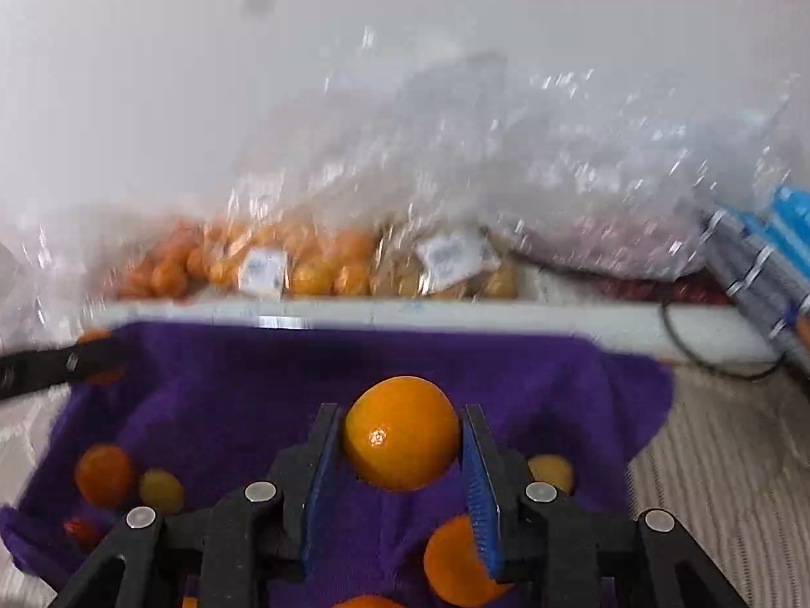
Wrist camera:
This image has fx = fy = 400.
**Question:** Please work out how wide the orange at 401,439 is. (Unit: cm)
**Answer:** About 3.2 centimetres.

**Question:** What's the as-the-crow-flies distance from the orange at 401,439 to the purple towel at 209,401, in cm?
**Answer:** roughly 19.6 centimetres

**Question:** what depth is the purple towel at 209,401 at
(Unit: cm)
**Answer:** Maybe 24.5 centimetres.

